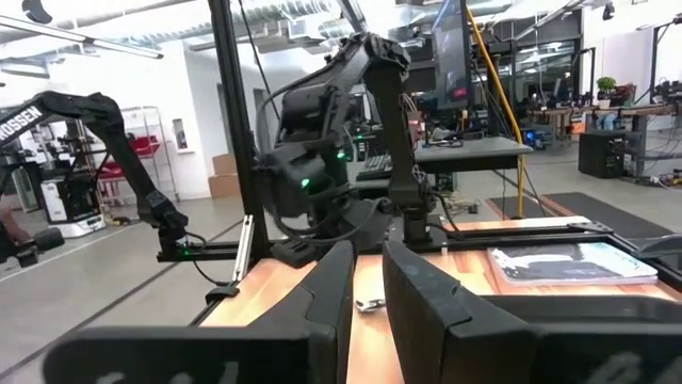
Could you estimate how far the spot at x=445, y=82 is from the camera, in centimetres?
133.0 cm.
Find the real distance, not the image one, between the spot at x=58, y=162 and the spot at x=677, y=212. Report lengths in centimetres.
689.8 cm
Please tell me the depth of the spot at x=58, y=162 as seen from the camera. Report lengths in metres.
It's about 4.542 m away.
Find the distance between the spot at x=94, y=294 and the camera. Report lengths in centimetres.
Looks like 292.0 cm.
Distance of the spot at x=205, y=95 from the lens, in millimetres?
5621 mm.
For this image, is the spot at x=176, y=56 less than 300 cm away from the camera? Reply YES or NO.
NO
